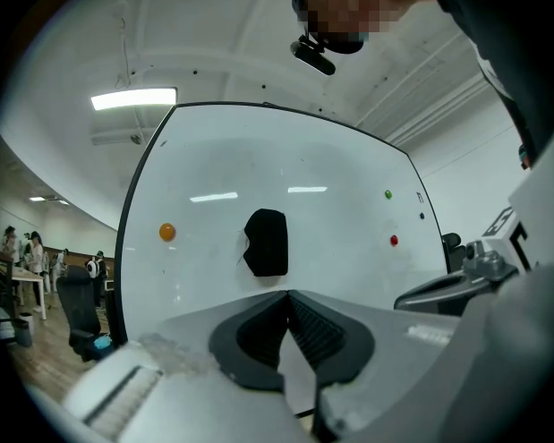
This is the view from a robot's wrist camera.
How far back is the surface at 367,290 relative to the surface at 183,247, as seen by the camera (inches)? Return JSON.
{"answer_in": 1.7}
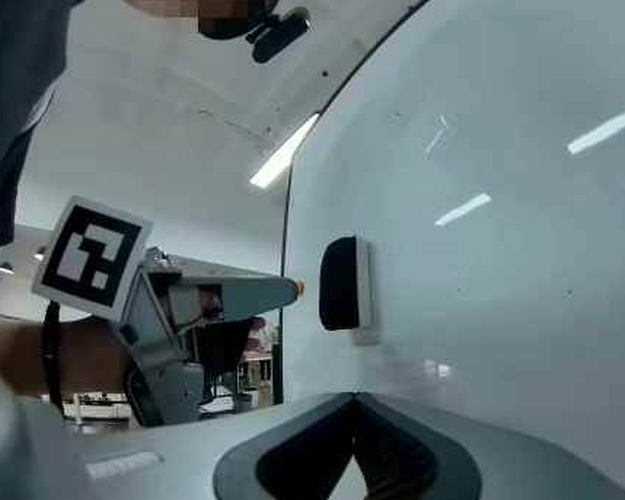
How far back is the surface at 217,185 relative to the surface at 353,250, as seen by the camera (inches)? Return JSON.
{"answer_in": 132.7}
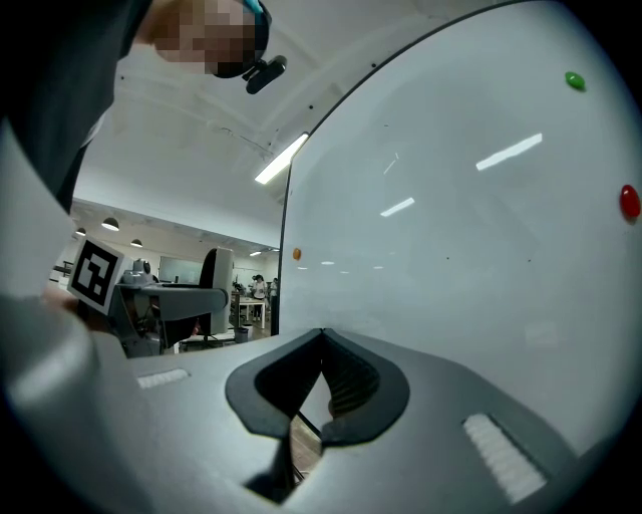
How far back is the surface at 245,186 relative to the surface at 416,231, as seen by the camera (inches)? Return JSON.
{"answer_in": 119.9}
